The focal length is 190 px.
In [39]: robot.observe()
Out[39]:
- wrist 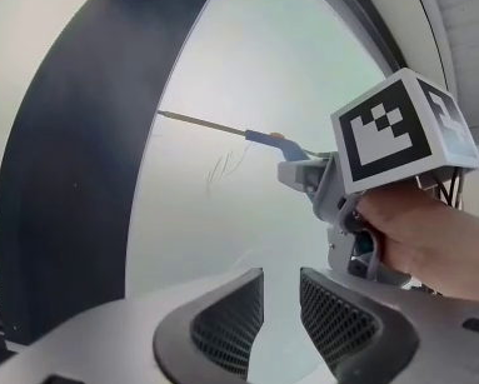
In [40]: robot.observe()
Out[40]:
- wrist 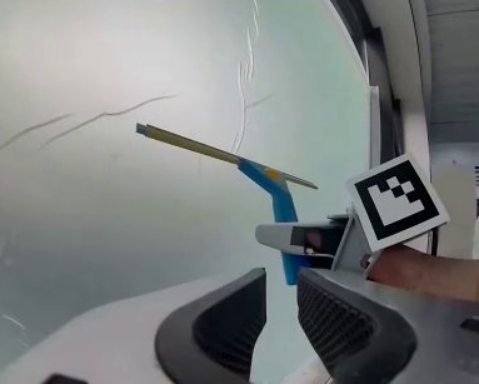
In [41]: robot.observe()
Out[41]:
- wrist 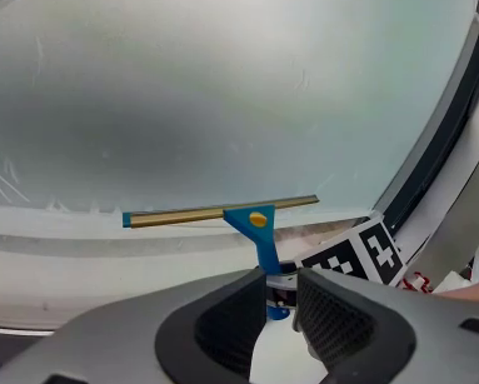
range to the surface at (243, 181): 11in.
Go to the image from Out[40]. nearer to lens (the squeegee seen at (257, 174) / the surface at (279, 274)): The squeegee seen at (257, 174).
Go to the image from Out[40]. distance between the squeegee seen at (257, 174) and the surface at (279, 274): 8in.
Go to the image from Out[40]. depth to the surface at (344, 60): 22in.
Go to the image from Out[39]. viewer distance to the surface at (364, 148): 4in.
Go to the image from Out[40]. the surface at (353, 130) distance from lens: 23in.
